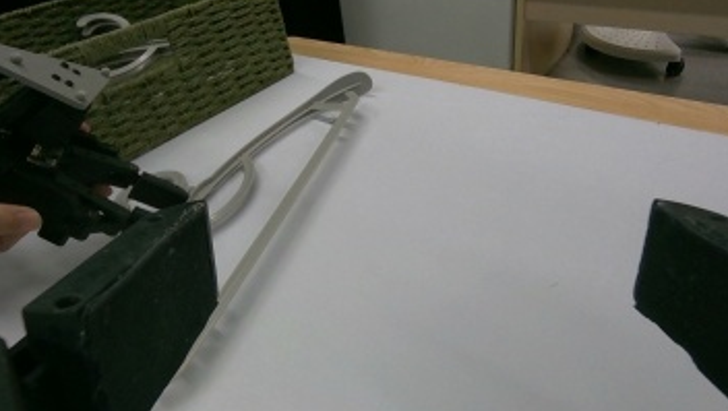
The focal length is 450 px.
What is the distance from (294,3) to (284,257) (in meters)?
1.390

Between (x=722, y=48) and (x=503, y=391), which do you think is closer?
(x=503, y=391)

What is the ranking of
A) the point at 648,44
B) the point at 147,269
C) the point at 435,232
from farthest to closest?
the point at 648,44
the point at 435,232
the point at 147,269

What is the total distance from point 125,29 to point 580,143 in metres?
0.429

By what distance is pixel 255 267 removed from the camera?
325 millimetres

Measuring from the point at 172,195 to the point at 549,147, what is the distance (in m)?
0.314

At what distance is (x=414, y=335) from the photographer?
10.25 inches

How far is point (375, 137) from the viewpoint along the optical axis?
43.1 centimetres

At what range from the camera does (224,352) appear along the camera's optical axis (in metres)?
0.272

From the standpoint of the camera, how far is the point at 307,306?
0.289m

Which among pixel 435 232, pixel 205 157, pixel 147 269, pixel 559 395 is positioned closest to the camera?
pixel 147 269

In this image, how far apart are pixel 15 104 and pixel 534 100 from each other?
1.380 feet

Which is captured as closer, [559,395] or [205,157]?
[559,395]

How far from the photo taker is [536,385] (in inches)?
8.93

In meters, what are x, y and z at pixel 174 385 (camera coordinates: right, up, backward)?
(-0.106, -0.101, -0.260)

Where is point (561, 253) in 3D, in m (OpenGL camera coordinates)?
(0.129, -0.031, -0.289)

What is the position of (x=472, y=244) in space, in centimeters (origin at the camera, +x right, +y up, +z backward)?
(7.5, -2.7, -30.7)

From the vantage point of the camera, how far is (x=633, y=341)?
0.235 m

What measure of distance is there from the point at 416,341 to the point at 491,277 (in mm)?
65

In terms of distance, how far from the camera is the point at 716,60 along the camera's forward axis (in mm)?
1568

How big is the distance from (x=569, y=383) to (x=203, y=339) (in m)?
0.209

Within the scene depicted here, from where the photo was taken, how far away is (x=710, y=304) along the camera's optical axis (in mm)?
78

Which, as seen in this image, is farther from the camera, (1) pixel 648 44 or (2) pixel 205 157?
(1) pixel 648 44
